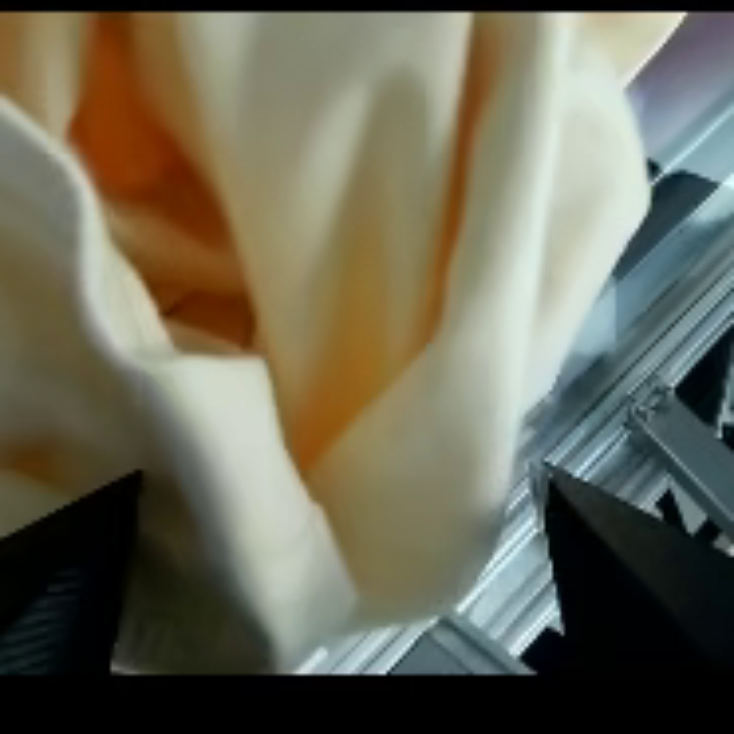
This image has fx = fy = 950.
(1) How far is the spot at (664, 412) from the spot at (688, 242)? Measure in meters. Format: JSON
Solution: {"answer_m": 0.095}
(2) Find the depth of the spot at (692, 313). Measure in meters. Format: JSON
Solution: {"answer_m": 0.570}
(3) The spot at (684, 376) is how far from the spot at (732, 266)? Measure in meters. Format: JSON
Solution: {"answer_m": 0.079}
(4) Between the spot at (641, 301) and the spot at (692, 313), how far is it? Measure in meters. Format: JSON
Solution: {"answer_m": 0.067}
(5) Compute the depth of the spot at (688, 242) in camera coordinates. Measure in meters. Format: JSON
Solution: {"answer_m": 0.530}
(6) Give me the depth of the spot at (641, 301). Measure in meters. Format: JSON
Solution: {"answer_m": 0.520}
(7) does the camera sit more than 0.82 metres from the spot at (684, 376)
Format: JSON
Solution: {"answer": false}
